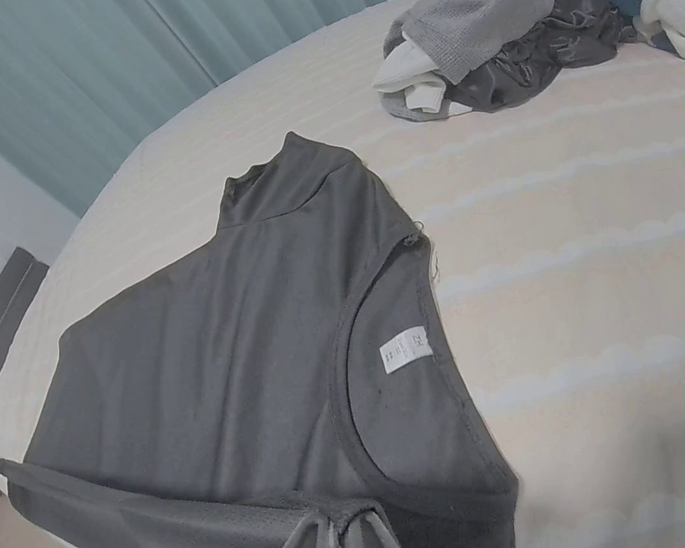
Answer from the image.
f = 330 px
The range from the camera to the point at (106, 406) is 29 centimetres.
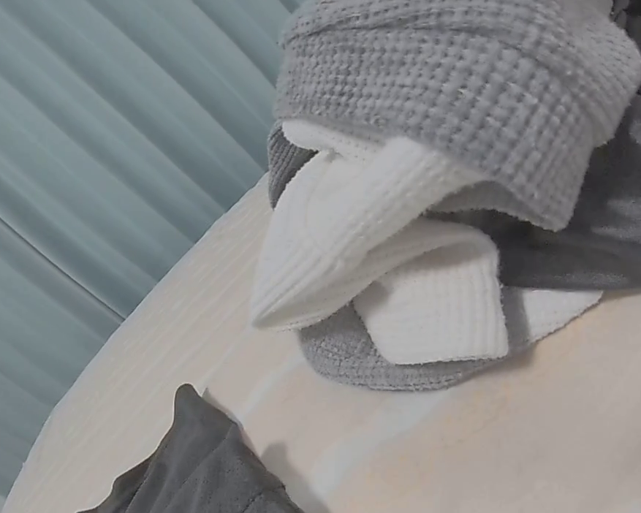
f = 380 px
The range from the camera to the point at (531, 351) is 10 centimetres.
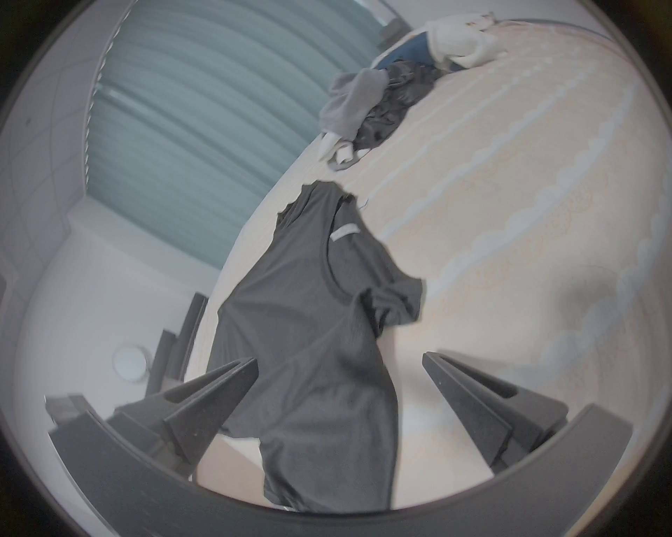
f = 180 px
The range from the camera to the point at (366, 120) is 25 centimetres.
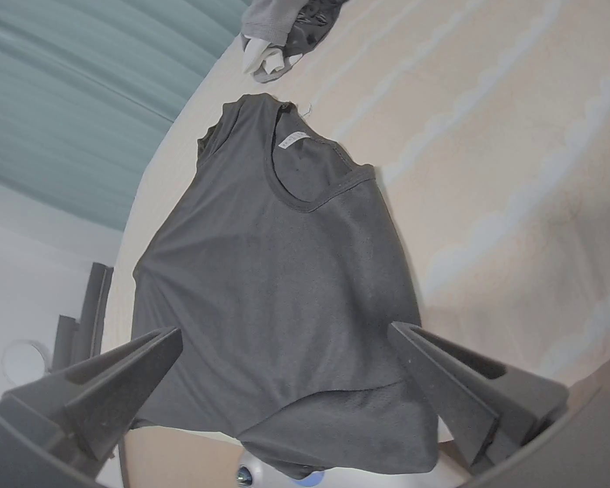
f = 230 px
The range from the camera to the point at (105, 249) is 195 centimetres.
